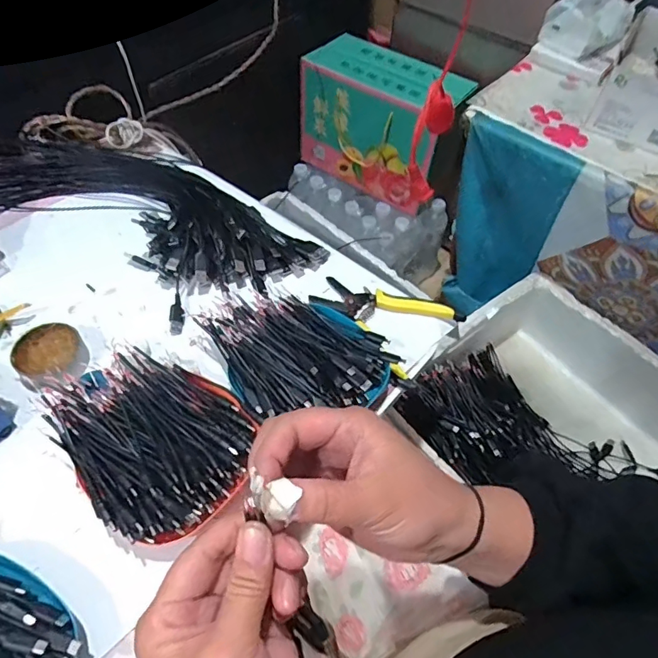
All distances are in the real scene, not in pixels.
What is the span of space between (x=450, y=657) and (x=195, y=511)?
206mm

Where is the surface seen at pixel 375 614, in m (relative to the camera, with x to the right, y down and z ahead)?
(0.043, 0.265, 0.452)

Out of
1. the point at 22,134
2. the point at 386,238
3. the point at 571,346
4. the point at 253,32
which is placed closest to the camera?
the point at 22,134

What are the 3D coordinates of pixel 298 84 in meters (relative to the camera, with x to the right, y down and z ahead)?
(-0.065, -0.523, 1.041)

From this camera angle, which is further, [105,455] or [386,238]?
[386,238]

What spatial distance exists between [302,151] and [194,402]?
2.757ft

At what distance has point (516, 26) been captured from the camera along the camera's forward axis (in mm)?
854

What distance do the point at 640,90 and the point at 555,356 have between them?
46.7 centimetres

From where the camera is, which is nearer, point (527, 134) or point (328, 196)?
point (527, 134)

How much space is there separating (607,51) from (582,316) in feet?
1.447

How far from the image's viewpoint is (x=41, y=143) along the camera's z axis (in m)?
0.657

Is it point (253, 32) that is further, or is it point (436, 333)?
point (253, 32)

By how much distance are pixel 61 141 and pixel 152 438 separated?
0.488m

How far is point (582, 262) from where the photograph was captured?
0.799 m

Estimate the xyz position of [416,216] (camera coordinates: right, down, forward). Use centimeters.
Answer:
(19.2, -24.7, 106.6)

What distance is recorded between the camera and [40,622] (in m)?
0.340

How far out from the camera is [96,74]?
664 mm

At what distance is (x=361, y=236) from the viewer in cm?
106.9

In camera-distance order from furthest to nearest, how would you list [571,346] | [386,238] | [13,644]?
1. [386,238]
2. [571,346]
3. [13,644]

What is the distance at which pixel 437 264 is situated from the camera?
1208 mm

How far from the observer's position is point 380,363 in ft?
1.551

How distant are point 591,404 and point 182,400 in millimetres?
767

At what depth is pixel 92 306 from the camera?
0.543 m
